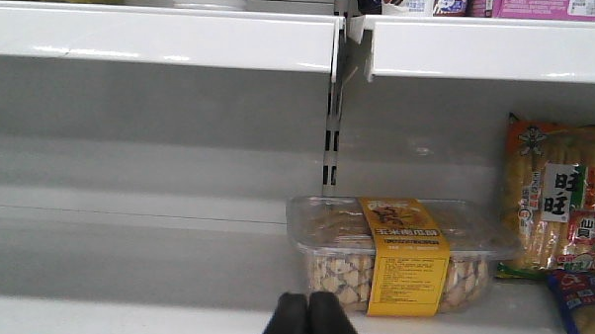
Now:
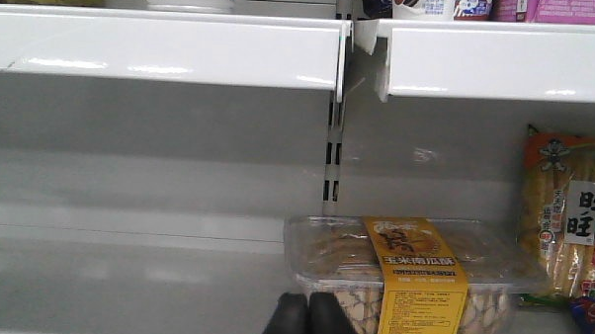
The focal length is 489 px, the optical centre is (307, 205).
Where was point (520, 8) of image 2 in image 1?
[488, 6]
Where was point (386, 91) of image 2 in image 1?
[371, 72]
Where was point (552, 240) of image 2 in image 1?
[531, 218]
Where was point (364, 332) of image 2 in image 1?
[358, 297]
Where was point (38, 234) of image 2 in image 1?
[58, 216]
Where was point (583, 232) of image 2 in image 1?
[558, 211]
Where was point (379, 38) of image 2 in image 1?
[365, 30]
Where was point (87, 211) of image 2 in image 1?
[104, 195]
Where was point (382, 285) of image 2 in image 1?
[374, 252]
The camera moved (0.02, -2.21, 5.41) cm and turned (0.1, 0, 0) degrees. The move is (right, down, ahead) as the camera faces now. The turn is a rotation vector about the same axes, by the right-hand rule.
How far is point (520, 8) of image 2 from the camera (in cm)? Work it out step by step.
Same point in image 1: (488, 6)
Lens distortion: small
Corrected for the turn = (488, 6) rotated by (-0.1, 0, 0) degrees = (488, 7)
Disparity in x = 488 - 520 = -32 px
Pixels from centre = 488 - 307 = 181 px
Depth = (focal length * move right - pixels from centre * move ahead) / disparity = (489 * 0.02 - 181 * 5.41) / (-32) = (9.78 - 979.21) / (-32) = -969.43 / (-32) = 30.3 cm
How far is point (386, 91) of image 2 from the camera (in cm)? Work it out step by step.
Same point in image 1: (371, 72)
Lens distortion: small
Corrected for the turn = (371, 72) rotated by (-0.1, 0, 0) degrees = (371, 73)
Disparity in y = 73 - 91 = -18 px
Pixels from centre = 73 - 205 = -132 px
Depth = (focal length * move down - pixels from centre * move ahead) / disparity = (489 * (-2.21) - (-132) * 5.41) / (-18) = (-1080.69 - (-714.12)) / (-18) = -366.57 / (-18) = 20.4 cm
